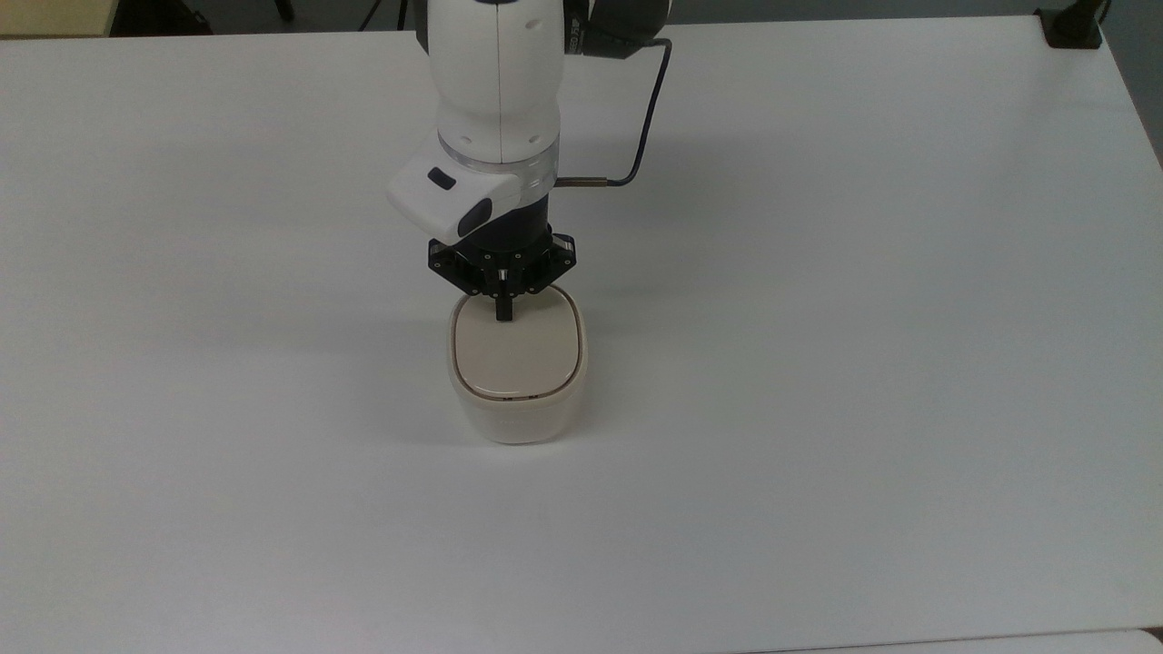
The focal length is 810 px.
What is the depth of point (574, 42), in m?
0.581
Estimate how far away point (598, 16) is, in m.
0.560
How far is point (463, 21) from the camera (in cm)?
47.1
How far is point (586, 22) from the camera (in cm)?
56.3
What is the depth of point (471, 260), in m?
0.684
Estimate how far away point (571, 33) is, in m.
0.571
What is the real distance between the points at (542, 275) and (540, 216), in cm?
8.9
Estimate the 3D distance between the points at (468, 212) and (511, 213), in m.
0.059
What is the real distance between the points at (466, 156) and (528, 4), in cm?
12.1
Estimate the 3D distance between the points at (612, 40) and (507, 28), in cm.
12.7
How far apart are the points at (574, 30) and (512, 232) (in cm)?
15.4
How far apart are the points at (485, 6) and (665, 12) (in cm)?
16.9
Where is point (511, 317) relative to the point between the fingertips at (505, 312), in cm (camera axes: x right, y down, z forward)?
0.6, 0.5, -1.0
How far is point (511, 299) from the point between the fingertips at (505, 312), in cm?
3.1
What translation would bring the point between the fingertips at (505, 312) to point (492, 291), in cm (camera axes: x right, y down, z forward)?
-0.7, -1.8, -4.8
